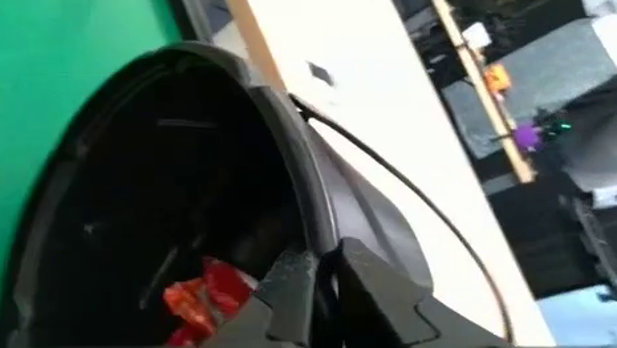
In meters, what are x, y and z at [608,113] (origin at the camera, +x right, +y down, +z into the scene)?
(1.925, -0.386, 2.900)

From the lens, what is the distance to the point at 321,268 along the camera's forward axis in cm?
9.6

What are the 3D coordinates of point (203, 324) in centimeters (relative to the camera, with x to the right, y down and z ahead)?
(-4.2, 6.0, 16.8)

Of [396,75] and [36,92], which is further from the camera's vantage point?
[396,75]

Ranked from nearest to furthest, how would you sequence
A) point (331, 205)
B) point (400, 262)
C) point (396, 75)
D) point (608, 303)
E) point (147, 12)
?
point (331, 205) < point (400, 262) < point (147, 12) < point (396, 75) < point (608, 303)

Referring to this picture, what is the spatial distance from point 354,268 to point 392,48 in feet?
2.76

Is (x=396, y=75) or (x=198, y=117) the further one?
(x=396, y=75)

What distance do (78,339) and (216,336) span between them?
156mm

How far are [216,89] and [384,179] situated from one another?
39.6 centimetres

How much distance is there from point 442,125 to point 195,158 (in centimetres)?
85.2

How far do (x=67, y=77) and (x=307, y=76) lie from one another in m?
0.28

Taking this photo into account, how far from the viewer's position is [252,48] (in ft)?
1.47

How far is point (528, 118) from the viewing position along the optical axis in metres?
3.50

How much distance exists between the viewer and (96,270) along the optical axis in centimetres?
19.1

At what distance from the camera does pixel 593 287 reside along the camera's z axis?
9.864ft

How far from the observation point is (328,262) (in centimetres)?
9.8

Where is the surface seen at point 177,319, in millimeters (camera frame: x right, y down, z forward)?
(-58, 64, 185)

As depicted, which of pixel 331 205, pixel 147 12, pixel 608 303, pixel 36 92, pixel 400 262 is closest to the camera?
pixel 331 205

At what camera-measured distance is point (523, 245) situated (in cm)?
321.5

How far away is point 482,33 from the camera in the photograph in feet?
12.00

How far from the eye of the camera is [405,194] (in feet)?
1.92

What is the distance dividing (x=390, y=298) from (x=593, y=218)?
11.332 ft

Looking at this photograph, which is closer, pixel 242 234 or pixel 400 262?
pixel 400 262
